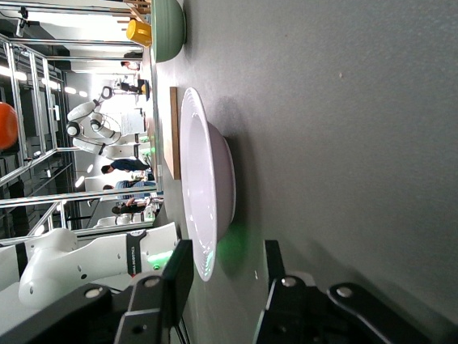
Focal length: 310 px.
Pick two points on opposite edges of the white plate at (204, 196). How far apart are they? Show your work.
Real size ≈ 14.5 cm
Edge pixels: (202, 102), (214, 262)
Size in pixels = sqrt((214 - 202)^2 + (262 - 102)^2) = 160 px
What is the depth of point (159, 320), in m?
0.09
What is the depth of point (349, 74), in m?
0.14
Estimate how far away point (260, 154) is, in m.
0.25
